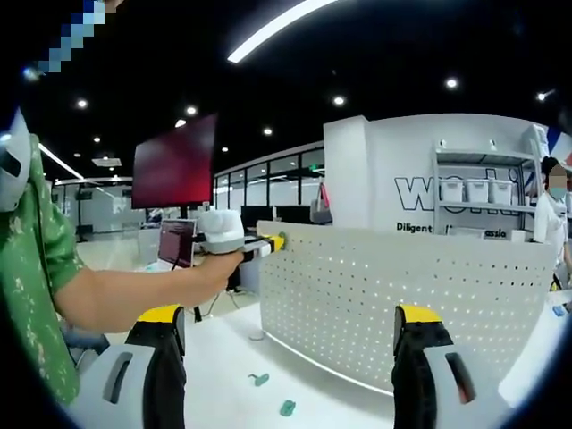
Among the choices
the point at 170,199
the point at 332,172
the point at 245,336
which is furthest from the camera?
the point at 332,172

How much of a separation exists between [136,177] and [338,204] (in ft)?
8.238

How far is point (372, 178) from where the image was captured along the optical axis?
8.231ft

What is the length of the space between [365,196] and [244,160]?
12.487 feet

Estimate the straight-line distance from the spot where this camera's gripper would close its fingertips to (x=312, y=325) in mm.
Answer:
338

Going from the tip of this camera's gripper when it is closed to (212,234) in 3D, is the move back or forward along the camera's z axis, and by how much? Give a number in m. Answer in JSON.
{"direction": "forward", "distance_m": 0.166}

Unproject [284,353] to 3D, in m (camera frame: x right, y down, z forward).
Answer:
(-0.012, 0.377, 0.442)

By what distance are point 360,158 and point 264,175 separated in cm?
291.8

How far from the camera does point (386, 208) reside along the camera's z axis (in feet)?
8.103

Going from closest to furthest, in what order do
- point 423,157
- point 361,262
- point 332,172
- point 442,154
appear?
point 361,262 → point 442,154 → point 423,157 → point 332,172

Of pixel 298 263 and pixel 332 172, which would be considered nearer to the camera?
pixel 298 263

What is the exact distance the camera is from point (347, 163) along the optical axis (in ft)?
8.438

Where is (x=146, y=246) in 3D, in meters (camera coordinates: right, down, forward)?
(-2.958, 0.518, 3.069)

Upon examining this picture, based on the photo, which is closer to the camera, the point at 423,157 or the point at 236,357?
the point at 236,357

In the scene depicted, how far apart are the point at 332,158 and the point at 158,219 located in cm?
406.7

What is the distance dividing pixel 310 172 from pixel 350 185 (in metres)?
1.556

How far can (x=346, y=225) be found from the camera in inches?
103.85

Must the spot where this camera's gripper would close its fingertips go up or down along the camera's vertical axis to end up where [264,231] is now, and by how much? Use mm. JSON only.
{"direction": "up", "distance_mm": 29}

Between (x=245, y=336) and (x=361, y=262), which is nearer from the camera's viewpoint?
(x=361, y=262)

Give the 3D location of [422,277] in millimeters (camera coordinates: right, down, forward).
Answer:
(210, 89, 234)

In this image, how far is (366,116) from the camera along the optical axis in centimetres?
251.5

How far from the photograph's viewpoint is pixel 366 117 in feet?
8.221

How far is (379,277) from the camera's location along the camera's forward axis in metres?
0.289

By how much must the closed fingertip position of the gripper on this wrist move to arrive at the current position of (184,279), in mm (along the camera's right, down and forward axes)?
(-175, 36, 126)

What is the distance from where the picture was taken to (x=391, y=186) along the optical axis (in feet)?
7.876

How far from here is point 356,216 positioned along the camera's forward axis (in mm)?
2526

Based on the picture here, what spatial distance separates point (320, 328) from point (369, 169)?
2527 millimetres
